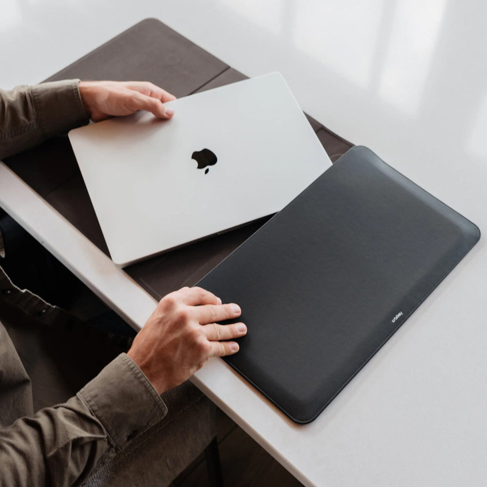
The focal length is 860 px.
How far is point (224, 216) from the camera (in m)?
1.130
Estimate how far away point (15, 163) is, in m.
1.221
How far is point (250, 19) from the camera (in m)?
1.389
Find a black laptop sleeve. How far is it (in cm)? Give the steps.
Location: (336, 279)
Endpoints: (247, 378), (418, 187)
Span in pixels = sqrt((418 - 247)**2 + (378 - 187)**2) = 256 px
Real span ~ 32.6 cm
Depth = focal length * real span / span in pixels = 860 * 32.6 / 256 = 109.5 cm
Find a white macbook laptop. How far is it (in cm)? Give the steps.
Location: (198, 166)
Endpoints: (92, 199), (310, 129)
Span in pixels = sqrt((310 - 92)**2 + (199 - 129)**2) = 229 px
Real span ~ 31.3 cm
Depth = focal length * real span / span in pixels = 860 * 31.3 / 229 = 117.5 cm
